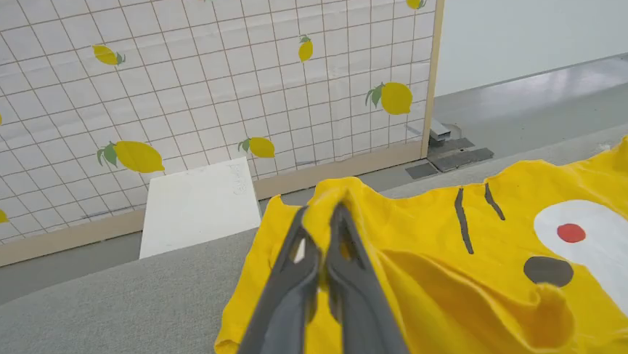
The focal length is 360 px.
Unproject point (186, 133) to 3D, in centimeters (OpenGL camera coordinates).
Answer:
(-26.8, 9.3, -75.0)

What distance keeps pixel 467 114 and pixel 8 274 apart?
135.0cm

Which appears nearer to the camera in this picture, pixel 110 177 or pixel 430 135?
pixel 110 177

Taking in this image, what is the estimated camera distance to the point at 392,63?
2.598 feet

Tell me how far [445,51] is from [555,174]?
2.484 ft

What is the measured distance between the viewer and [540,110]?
1.15 meters

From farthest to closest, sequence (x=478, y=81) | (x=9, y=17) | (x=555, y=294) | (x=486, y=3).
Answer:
(x=478, y=81), (x=486, y=3), (x=9, y=17), (x=555, y=294)

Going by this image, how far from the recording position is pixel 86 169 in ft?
2.40

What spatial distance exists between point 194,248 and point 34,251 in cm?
72.7

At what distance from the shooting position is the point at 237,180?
29.75 inches

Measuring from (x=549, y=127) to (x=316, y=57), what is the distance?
792 millimetres

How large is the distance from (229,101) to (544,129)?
3.061 feet

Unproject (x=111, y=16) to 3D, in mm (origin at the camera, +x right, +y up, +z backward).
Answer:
(-340, 270, -593)

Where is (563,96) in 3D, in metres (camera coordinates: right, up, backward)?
(0.836, 0.271, -1.191)

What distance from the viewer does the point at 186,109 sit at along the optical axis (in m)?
0.72

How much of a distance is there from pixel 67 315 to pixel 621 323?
0.41 metres

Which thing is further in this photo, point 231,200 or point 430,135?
point 430,135

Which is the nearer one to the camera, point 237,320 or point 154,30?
point 237,320

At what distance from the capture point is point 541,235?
0.938 ft

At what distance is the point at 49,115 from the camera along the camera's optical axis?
65.1 cm

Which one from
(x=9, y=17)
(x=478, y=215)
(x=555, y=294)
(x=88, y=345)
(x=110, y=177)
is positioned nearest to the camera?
(x=555, y=294)

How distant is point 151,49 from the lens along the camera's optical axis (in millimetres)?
640

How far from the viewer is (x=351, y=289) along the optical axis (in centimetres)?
7.6
